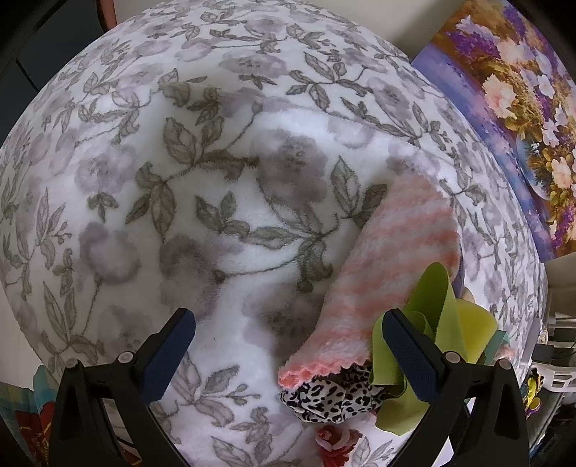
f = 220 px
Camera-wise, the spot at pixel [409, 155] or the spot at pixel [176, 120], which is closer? The spot at pixel [176, 120]
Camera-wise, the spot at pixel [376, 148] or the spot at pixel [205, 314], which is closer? The spot at pixel [205, 314]
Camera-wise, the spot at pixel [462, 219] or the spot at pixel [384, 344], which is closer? The spot at pixel [384, 344]
